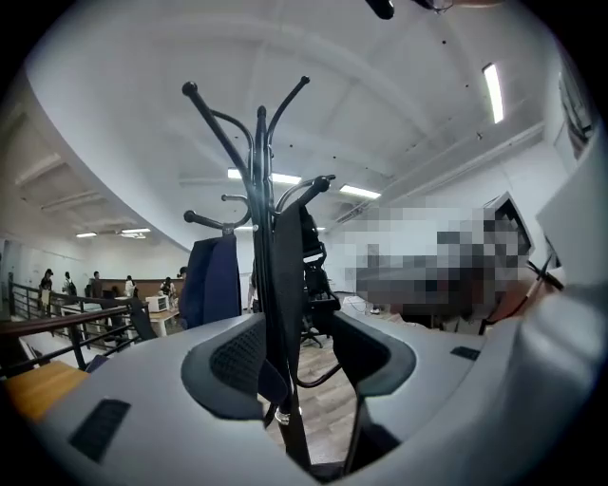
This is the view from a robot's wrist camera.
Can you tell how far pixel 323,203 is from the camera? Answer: Its depth is about 15.0 feet.
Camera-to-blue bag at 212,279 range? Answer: That's 0.6 feet.
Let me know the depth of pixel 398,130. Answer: 7.0 feet, roughly.
